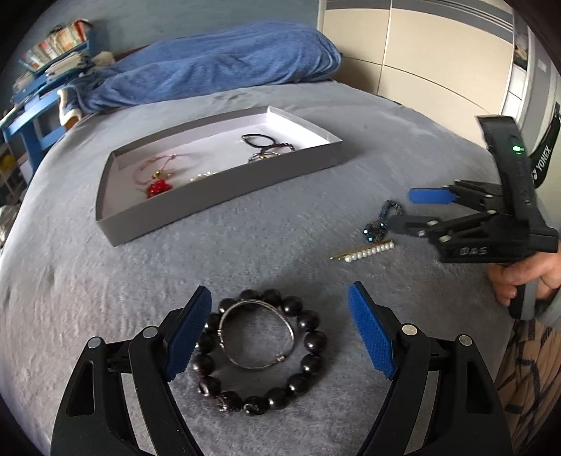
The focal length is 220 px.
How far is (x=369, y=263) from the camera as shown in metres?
0.167

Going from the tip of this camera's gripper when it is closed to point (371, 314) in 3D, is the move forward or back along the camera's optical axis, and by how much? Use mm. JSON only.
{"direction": "back", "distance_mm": 48}

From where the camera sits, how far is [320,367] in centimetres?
10.7

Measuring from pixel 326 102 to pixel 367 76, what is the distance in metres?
1.164

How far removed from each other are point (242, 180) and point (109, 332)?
0.183 m

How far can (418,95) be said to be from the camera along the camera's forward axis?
958 mm

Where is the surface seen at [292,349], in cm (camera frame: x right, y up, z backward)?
(0.8, -7.4, -12.1)

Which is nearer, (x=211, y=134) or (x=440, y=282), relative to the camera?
(x=440, y=282)

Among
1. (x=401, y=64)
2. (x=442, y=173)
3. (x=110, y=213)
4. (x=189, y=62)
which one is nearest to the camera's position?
(x=110, y=213)

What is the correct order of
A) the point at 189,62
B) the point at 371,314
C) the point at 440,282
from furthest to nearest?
the point at 189,62 > the point at 440,282 > the point at 371,314

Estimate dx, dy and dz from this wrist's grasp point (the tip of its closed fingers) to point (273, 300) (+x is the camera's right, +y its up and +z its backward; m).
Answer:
(-0.005, -0.010, -0.007)

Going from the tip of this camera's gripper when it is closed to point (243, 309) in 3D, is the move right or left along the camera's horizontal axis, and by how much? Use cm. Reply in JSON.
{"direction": "left", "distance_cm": 2.5}

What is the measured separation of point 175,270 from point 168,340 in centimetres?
10.0

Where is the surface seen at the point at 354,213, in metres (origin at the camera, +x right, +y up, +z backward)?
(0.075, 0.019, -0.211)

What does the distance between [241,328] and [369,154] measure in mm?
311

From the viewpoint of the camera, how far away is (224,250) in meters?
0.172

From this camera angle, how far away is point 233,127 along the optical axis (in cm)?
34.3

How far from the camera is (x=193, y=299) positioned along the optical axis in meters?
0.093

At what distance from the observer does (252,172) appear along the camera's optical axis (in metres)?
0.206

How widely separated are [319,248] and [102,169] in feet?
1.249

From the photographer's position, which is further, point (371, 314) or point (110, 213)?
point (110, 213)

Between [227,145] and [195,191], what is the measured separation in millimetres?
154

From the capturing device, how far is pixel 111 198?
0.640 feet

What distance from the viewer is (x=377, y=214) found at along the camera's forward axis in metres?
0.211

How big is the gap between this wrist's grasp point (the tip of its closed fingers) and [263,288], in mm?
24

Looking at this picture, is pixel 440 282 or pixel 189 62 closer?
pixel 440 282

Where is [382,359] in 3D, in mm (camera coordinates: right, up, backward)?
(39, -49, -65)
